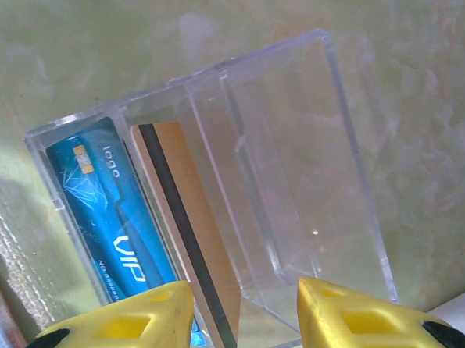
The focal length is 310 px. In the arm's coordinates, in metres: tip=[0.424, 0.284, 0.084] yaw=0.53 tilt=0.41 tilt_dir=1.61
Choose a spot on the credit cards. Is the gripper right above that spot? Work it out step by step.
Credit cards: pixel (105, 213)
Where the gripper would land: (225, 250)
Gap right in the picture ~ -0.048 m
Gap up in the picture ~ 0.020 m
Picture right, in the arm's axes = (cos(yaw), sin(yaw)) = (cos(0.53), sin(0.53)) = (0.863, 0.506)
Picture up, in the arm's axes = (-sin(yaw), cos(yaw)) = (-0.506, 0.863)
Move = gap right * picture right + gap up * picture up = -0.048 * (0.863, 0.506) + 0.020 * (-0.506, 0.863) = (-0.052, -0.007) m
Goal = tip + move = (0.424, 0.284) + (-0.052, -0.007) = (0.372, 0.277) m
Length of the move = sqrt((-0.052)**2 + (-0.007)**2) = 0.052 m
Lined up (within 0.02 m)? 0.052 >= 0.02, so no
